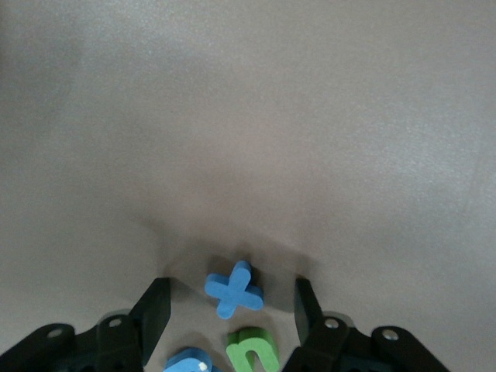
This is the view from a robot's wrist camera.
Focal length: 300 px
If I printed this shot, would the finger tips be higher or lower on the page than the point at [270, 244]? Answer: lower
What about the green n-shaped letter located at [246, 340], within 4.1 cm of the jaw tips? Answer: yes
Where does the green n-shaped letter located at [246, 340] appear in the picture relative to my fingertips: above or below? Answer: below
